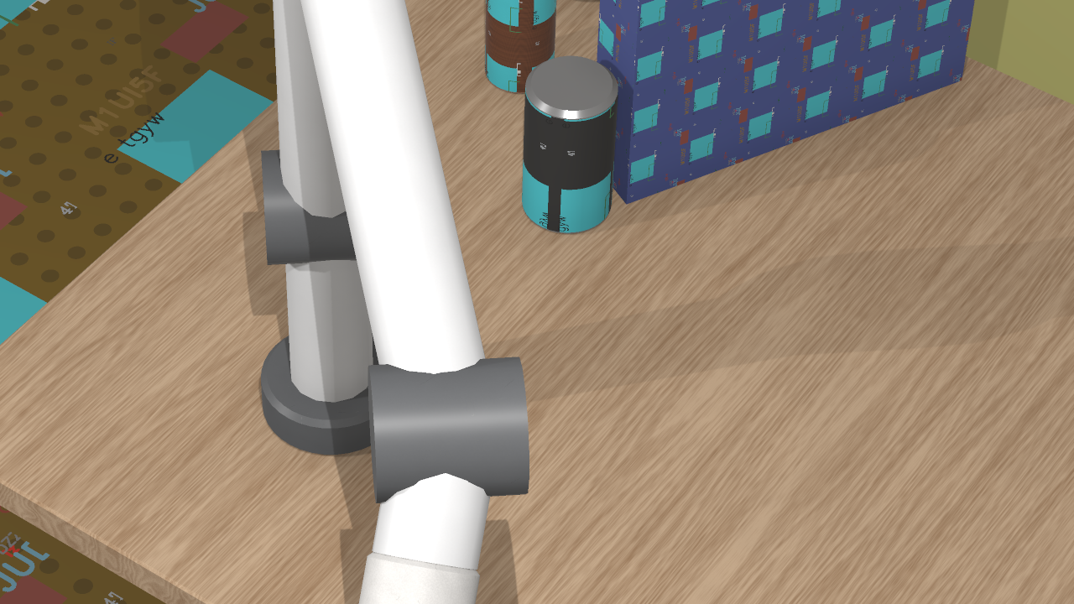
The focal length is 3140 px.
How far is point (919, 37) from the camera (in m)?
2.361
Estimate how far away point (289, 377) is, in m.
2.147
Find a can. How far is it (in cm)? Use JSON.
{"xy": [569, 143], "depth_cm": 222.8}
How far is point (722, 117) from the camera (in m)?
2.308
